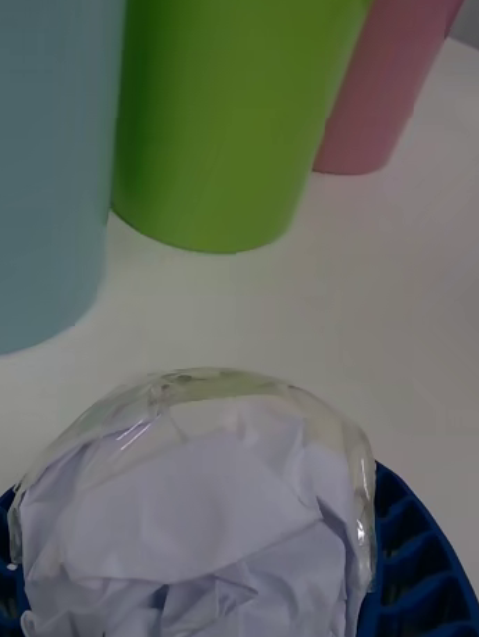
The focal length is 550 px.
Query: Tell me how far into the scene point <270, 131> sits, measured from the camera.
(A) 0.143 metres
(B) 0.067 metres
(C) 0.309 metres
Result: (C) 0.309 metres
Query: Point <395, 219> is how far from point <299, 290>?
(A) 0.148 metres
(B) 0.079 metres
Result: (A) 0.148 metres
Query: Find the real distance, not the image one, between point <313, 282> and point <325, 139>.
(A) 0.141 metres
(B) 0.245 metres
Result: (A) 0.141 metres
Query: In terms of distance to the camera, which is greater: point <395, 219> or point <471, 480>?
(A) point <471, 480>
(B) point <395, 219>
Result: (B) point <395, 219>
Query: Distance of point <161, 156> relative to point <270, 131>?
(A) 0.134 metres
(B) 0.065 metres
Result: (B) 0.065 metres
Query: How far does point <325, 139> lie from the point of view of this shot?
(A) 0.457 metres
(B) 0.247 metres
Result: (A) 0.457 metres
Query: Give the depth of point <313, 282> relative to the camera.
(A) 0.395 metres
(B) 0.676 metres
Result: (A) 0.395 metres
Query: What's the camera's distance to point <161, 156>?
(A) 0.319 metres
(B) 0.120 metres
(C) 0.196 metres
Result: (A) 0.319 metres
